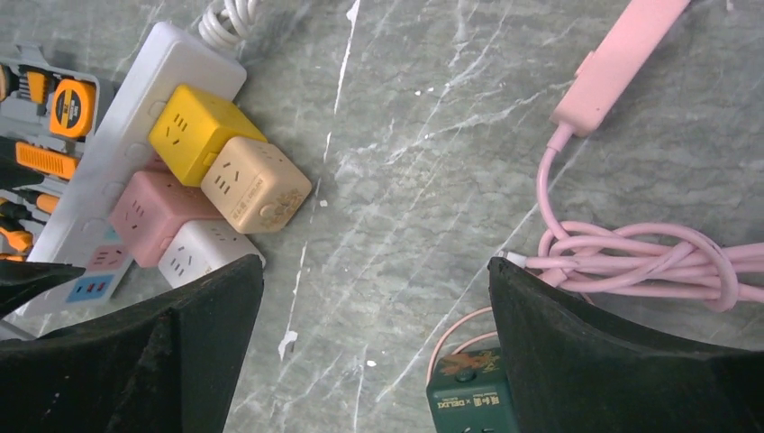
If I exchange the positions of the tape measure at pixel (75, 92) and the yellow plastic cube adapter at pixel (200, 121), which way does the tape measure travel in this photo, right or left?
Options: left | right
right
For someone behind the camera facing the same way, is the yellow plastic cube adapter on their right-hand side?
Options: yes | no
no
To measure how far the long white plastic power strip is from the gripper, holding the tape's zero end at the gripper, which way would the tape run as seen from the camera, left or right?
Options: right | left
left
